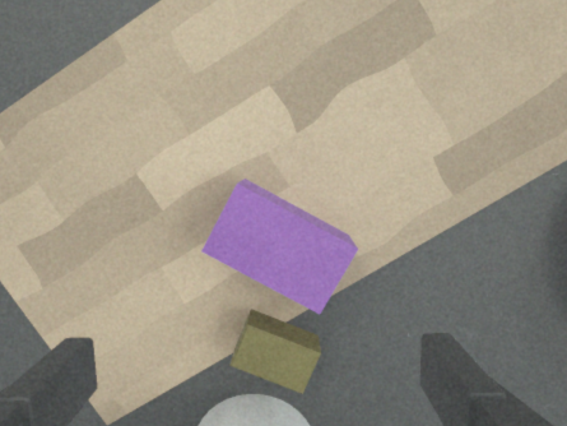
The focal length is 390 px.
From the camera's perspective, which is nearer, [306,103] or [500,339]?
[306,103]

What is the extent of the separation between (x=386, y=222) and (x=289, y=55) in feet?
0.389

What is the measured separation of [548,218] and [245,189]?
7.53 inches

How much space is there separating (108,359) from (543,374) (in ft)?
0.960

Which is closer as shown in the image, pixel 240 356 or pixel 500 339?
pixel 240 356

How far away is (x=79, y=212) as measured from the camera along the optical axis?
250 mm

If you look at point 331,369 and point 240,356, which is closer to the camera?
point 240,356

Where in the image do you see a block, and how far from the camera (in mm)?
(280,245), 214 mm

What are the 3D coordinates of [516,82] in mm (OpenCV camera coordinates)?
(139, -78, 232)

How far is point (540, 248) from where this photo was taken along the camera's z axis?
249mm

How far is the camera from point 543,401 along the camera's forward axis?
26.6 cm

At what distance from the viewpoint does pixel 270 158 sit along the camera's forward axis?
24.2 cm

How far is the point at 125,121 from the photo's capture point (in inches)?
9.47

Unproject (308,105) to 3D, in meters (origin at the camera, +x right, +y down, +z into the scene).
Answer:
(0.016, -0.066, 0.237)

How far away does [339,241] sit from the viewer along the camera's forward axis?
213mm

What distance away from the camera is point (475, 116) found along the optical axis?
0.774 feet

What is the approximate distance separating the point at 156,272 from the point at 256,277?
79 millimetres

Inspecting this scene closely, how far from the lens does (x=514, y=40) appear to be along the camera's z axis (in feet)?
0.750
